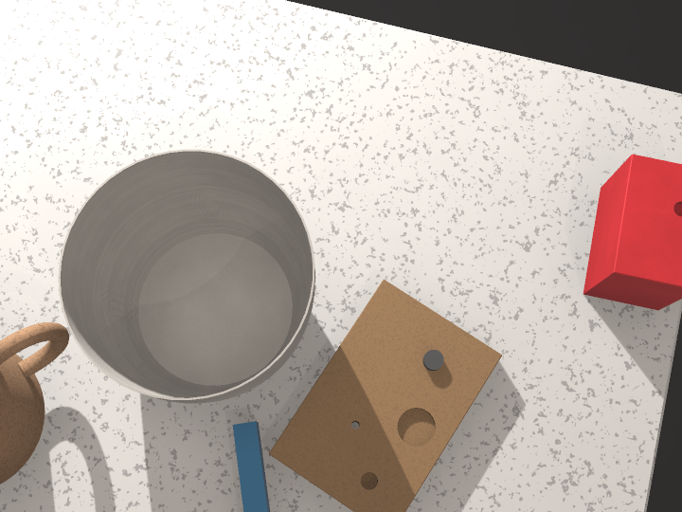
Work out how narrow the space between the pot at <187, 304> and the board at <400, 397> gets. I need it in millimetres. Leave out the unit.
23
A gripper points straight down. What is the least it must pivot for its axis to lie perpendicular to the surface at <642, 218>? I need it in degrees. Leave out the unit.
0
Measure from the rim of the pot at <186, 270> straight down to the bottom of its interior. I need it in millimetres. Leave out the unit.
108
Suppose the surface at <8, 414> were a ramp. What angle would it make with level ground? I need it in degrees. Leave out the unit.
90
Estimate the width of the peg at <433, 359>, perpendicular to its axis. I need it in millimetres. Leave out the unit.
12
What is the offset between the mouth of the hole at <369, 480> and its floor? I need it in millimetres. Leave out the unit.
9
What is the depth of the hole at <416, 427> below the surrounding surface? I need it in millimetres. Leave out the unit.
5
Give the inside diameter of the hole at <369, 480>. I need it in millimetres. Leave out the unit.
10
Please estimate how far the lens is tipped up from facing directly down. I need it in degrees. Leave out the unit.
13
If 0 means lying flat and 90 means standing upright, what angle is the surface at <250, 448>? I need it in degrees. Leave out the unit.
0
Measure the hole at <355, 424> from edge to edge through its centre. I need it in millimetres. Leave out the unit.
5
